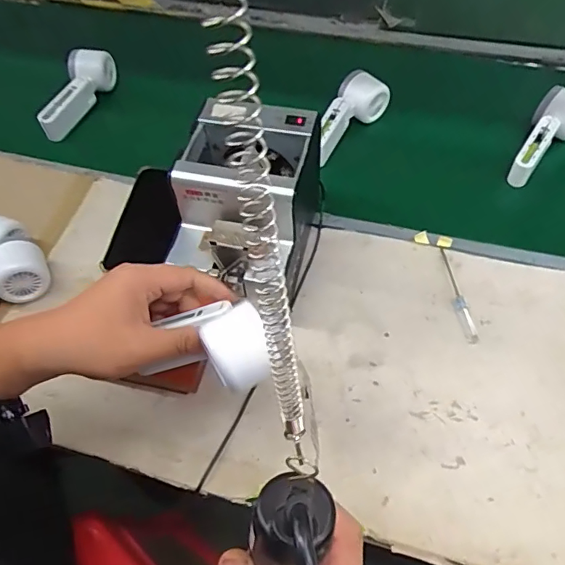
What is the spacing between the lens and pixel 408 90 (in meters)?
0.768

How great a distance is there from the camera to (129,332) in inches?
15.05

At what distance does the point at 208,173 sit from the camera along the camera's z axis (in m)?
0.482

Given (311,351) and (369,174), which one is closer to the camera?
(311,351)

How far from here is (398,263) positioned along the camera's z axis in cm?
58.6

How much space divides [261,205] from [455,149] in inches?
19.06

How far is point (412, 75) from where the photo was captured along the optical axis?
759 mm

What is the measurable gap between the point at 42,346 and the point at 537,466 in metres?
0.430

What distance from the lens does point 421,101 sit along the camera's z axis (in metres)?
0.779

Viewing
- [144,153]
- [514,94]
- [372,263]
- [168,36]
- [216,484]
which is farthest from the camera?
[168,36]

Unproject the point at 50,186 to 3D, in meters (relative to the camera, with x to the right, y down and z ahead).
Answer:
(-0.332, -0.137, 0.714)

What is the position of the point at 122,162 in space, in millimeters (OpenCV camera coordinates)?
(-316, -237, 985)

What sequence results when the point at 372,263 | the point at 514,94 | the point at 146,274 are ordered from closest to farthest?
the point at 146,274 < the point at 372,263 < the point at 514,94

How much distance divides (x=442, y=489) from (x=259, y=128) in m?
0.387

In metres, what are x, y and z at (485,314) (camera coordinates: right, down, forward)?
(0.222, 0.035, 0.546)

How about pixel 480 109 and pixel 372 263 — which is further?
pixel 480 109

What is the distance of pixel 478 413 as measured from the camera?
47.9 cm

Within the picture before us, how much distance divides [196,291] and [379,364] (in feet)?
0.690

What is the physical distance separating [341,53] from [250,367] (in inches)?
27.94

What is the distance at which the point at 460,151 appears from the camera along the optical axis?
82.8 centimetres

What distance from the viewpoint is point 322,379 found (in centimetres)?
50.0

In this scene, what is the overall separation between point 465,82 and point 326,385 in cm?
54.3

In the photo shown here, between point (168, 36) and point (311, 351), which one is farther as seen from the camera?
point (168, 36)
